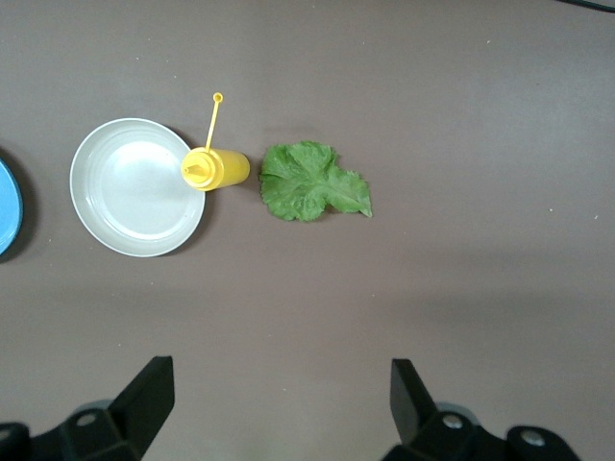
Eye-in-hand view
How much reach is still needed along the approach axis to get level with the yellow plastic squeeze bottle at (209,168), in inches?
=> Roughly 9.4 in.
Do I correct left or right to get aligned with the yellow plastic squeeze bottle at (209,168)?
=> The answer is left.
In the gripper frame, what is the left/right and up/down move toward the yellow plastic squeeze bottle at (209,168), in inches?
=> The gripper should go 3.6 in to the left and 3.9 in up.
